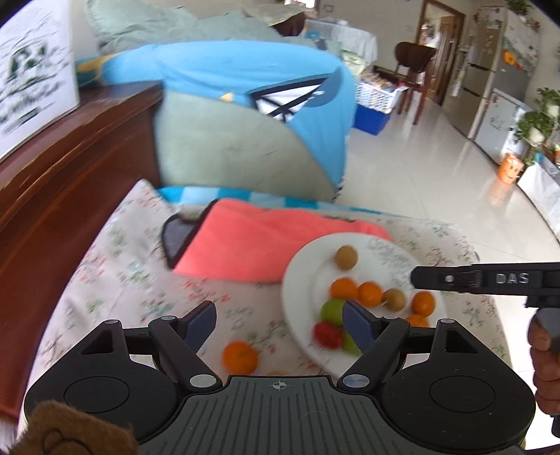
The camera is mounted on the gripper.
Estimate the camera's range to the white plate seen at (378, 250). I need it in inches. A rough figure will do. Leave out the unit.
13

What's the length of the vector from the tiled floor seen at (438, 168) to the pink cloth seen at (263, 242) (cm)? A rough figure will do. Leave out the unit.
163

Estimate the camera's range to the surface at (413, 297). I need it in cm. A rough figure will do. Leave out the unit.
28

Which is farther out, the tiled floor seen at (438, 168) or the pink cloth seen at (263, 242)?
tiled floor

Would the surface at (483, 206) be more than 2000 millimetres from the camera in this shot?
no

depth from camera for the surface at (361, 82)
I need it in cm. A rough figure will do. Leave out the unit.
141

